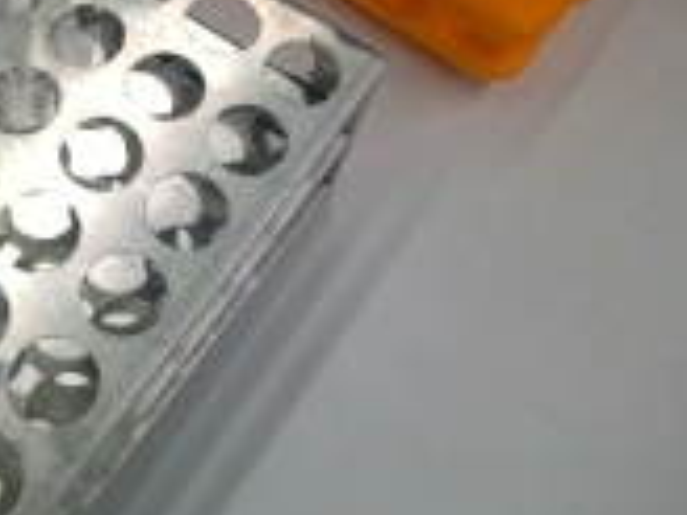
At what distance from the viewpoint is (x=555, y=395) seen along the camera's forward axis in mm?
282

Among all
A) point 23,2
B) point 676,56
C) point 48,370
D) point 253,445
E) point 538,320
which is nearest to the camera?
point 48,370

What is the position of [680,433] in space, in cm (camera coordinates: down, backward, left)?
(5.0, -28.7, -9.6)

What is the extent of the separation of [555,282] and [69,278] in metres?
0.16

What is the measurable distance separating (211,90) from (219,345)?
0.279ft

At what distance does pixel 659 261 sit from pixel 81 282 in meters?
0.20

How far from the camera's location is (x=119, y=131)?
20.1 cm

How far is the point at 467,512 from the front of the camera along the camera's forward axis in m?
0.26

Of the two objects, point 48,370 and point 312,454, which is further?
point 312,454

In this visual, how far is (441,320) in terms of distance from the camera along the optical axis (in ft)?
0.93

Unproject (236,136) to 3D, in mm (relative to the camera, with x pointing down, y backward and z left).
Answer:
(-28, -209, 25)

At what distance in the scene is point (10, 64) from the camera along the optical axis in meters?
0.20

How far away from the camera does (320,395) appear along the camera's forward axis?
0.27m

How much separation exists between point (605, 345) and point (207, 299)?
146 millimetres

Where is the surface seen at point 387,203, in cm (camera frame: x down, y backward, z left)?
(-1.8, -29.3, -1.3)

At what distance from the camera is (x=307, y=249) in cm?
28.1

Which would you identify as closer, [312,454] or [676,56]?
[312,454]

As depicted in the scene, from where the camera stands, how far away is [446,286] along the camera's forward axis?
28.7 cm

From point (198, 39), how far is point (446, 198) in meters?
0.11

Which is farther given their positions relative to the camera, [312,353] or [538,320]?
[538,320]

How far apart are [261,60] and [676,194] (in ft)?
0.54

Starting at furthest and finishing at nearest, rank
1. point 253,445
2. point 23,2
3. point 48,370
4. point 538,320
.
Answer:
point 538,320 → point 253,445 → point 23,2 → point 48,370

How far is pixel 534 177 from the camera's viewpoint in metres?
0.31
